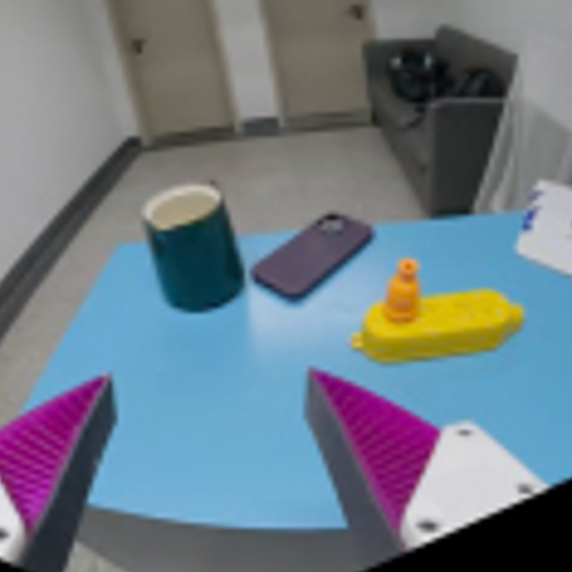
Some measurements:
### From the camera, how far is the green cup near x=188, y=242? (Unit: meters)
Its depth is about 0.423 meters.

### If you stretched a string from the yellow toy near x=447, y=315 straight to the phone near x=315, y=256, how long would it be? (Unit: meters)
approx 0.190 meters

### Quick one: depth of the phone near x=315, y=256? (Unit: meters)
Around 0.522 meters.

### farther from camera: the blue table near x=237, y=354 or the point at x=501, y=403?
That's the blue table near x=237, y=354.

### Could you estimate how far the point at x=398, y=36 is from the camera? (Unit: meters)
It's 2.992 meters away.

